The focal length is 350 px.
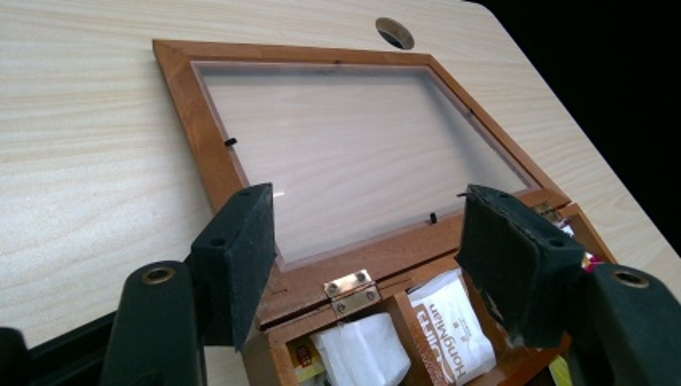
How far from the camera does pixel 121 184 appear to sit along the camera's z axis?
0.601 ft

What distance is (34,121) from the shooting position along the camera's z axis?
7.07 inches

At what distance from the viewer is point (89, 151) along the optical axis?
184mm

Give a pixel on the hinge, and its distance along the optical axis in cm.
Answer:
(354,291), 15.4 cm

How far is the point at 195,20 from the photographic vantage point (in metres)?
0.26

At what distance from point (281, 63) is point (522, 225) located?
23.3 centimetres

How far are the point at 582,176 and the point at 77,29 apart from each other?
49.5cm

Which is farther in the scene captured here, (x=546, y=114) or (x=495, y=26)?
(x=495, y=26)

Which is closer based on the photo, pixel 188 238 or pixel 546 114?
pixel 188 238

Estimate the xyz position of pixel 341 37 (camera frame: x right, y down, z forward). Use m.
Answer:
(0.002, -0.148, 0.334)

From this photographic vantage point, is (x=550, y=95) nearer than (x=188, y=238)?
No

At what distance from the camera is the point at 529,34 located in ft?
2.08

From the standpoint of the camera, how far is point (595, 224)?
367 mm

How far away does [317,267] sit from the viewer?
15.6cm

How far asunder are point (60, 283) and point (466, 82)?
39.9 centimetres

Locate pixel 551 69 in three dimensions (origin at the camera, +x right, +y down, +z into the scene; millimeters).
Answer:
(381, -218, 617)

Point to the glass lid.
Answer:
(354, 151)

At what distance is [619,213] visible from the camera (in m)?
0.40

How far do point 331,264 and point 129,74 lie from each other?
17.6 centimetres
